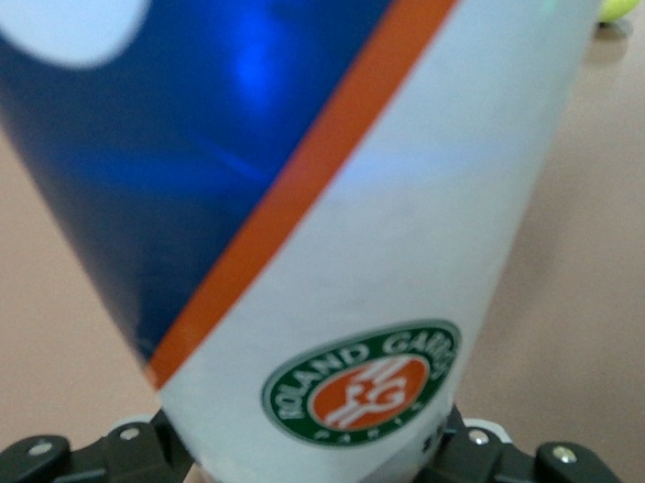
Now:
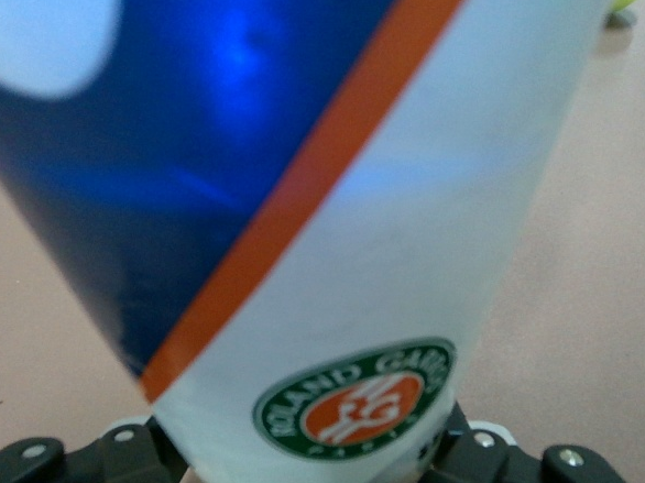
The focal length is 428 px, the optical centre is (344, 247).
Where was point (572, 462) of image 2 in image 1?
on the gripper
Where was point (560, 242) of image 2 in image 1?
[544, 256]
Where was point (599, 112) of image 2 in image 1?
[590, 124]
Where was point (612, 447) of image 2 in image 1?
hidden
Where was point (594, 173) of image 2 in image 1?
[582, 185]
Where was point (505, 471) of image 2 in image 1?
on the gripper
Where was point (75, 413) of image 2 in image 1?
[42, 418]
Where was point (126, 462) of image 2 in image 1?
on the gripper
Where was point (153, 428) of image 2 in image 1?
on the gripper
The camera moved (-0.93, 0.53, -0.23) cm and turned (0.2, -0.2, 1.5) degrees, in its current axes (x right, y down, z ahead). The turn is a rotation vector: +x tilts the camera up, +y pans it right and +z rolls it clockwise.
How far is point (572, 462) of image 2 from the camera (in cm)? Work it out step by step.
Same point in image 1: it moves with the camera, so can't triangulate
Depth by eye ≈ 10.3 cm
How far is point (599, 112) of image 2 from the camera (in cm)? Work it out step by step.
Same point in image 1: (590, 124)
Lens distortion: small
Corrected for the turn = (590, 124) rotated by (-0.2, 0.2, -1.5) degrees = (588, 119)
Disparity in x = 588 - 599 = -11 px
Pixels from centre = 588 - 344 = 244 px
Depth = (focal length × move right - pixels from centre × move ahead) / disparity = (428 × (-0.93) - 244 × (-0.23)) / (-11) = (-398.04 - (-56.12)) / (-11) = -341.92 / (-11) = 31.1 cm
